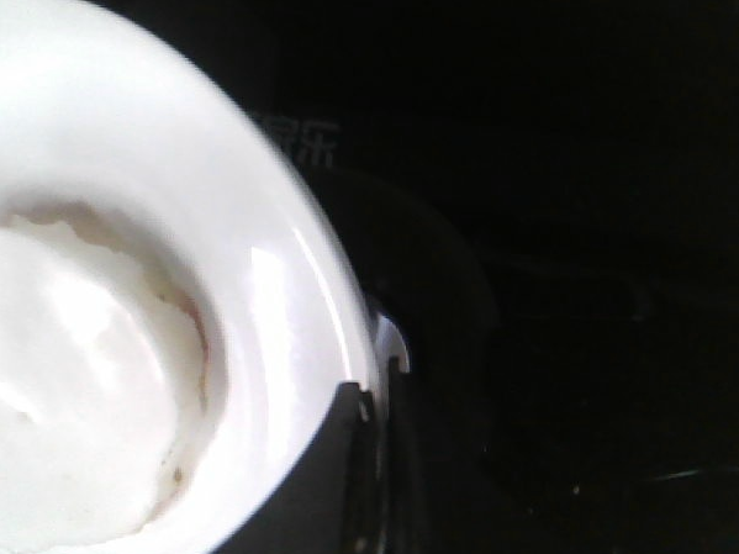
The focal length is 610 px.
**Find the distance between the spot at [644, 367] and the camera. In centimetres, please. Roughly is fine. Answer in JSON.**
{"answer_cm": 17}

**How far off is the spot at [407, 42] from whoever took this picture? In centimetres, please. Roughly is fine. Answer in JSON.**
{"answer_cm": 19}

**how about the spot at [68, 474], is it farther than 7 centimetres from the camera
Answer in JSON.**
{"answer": true}

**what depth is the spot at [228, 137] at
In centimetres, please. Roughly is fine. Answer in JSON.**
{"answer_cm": 12}

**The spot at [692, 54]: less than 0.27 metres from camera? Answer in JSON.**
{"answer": true}

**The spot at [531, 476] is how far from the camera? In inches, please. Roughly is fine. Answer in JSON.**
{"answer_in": 7}

